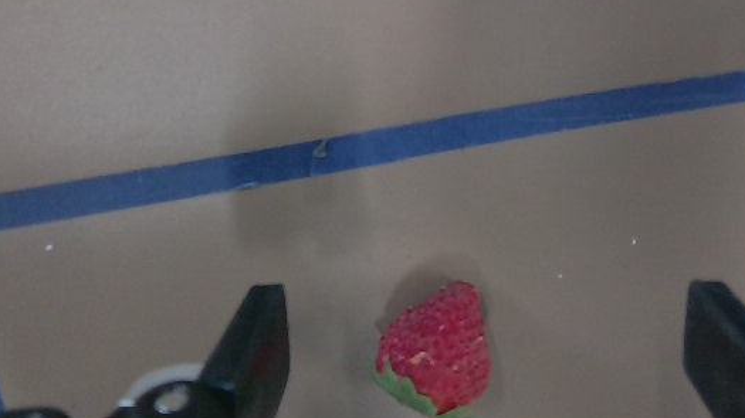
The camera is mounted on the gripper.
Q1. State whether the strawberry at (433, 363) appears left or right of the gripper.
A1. Left

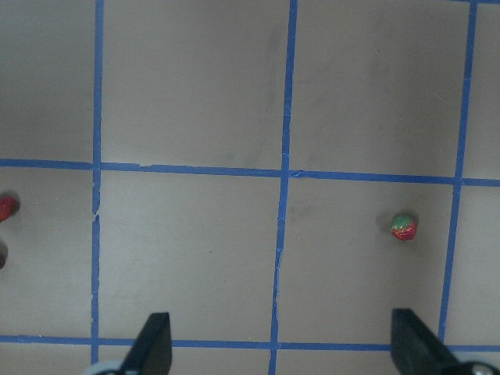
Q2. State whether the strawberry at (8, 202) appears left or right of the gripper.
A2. Left

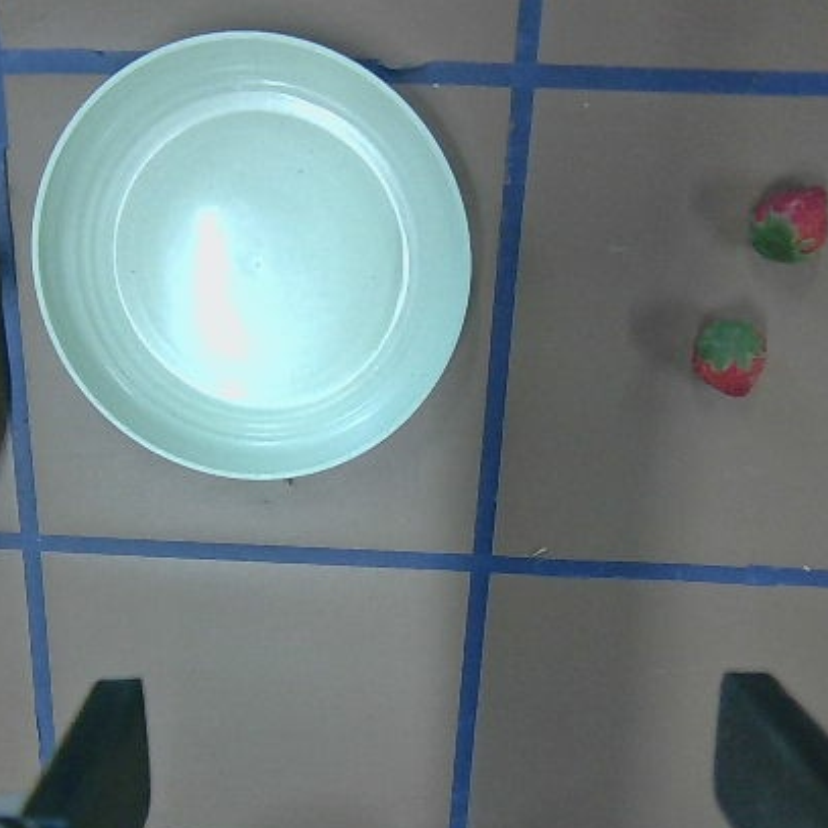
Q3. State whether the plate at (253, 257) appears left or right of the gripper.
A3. Left

